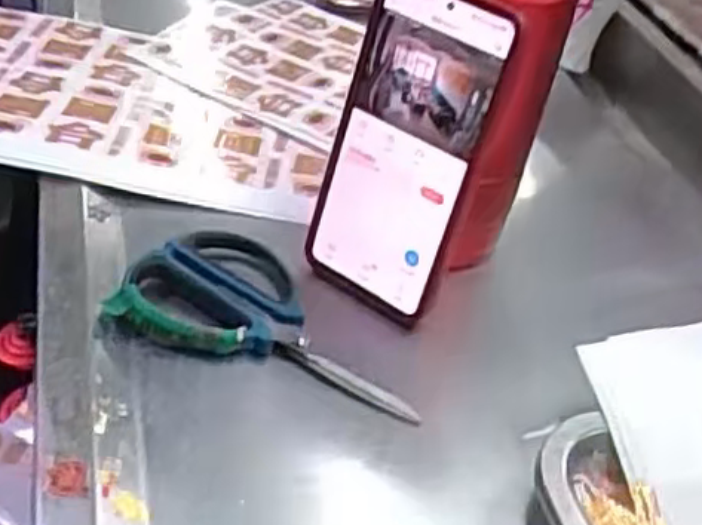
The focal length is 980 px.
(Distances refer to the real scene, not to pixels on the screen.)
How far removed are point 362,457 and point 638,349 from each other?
15.2cm

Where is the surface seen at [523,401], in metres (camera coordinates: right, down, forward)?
(0.084, 0.068, 0.475)

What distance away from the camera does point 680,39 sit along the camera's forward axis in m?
0.880

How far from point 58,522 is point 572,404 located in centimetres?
23.8

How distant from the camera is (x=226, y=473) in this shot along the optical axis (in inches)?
16.56

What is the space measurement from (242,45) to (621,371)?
0.438 m

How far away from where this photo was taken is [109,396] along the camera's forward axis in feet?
1.447

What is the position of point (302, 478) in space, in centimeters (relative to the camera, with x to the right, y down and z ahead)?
(-2.1, 9.4, 42.3)

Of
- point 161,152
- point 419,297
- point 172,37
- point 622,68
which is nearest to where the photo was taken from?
point 419,297

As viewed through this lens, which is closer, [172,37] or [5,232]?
[172,37]

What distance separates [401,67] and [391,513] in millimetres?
217

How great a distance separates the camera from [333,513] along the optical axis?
40.7cm

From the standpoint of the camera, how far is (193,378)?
1.520ft

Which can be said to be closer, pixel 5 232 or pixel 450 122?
pixel 450 122

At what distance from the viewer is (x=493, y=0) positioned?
1.560ft

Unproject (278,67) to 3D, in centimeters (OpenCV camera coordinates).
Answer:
(-5.6, -15.0, 75.3)

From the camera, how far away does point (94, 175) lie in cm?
57.7

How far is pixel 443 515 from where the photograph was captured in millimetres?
416

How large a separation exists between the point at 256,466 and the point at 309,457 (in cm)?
2.4

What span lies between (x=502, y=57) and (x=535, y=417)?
0.562ft

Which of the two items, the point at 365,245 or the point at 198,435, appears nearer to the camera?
the point at 198,435

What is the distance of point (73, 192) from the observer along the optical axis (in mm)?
566

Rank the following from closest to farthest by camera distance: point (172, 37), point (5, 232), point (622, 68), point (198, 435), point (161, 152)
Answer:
point (198, 435) < point (161, 152) < point (172, 37) < point (622, 68) < point (5, 232)
